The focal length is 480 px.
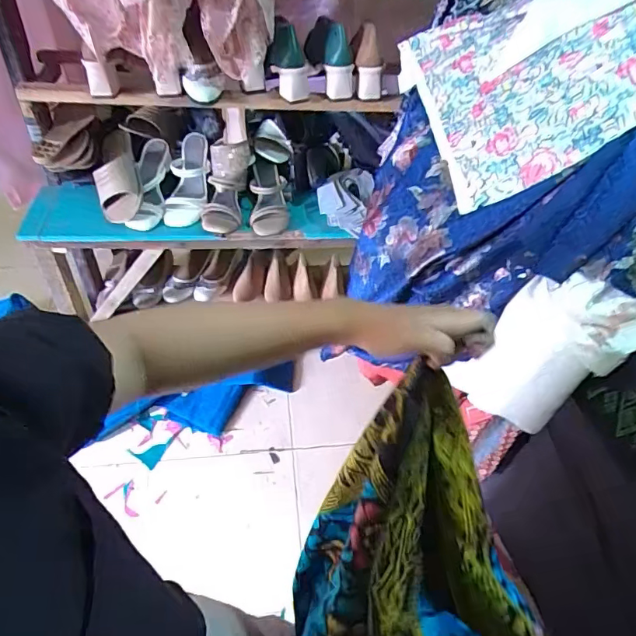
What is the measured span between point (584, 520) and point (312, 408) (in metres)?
0.802

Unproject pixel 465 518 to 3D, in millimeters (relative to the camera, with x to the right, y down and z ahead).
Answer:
(157, 213, 514)

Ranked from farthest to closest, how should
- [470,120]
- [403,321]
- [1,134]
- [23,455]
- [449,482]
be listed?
[1,134] → [470,120] → [449,482] → [403,321] → [23,455]

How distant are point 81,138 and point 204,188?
302 millimetres

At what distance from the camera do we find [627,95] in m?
0.616

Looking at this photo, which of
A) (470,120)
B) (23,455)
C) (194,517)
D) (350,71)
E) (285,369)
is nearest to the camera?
(23,455)

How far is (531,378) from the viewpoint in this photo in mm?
682

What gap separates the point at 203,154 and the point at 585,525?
3.672ft

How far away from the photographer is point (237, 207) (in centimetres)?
114.4

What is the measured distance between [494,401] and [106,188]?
3.099 feet

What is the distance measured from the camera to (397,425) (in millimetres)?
457

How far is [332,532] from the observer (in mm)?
654

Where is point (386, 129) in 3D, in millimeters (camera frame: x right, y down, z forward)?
(152, -422, 1081)

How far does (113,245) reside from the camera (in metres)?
1.113

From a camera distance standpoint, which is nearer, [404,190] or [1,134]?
[404,190]

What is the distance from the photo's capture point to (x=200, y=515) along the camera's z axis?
133.4 centimetres

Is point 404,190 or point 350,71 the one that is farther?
point 350,71

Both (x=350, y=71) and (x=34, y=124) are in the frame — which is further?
(x=34, y=124)

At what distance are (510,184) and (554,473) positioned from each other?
2.254 feet

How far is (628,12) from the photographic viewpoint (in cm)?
64.8

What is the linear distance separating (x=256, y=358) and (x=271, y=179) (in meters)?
0.787

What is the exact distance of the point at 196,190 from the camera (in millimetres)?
1117

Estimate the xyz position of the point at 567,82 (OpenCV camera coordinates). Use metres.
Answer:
(0.340, -0.321, 0.657)
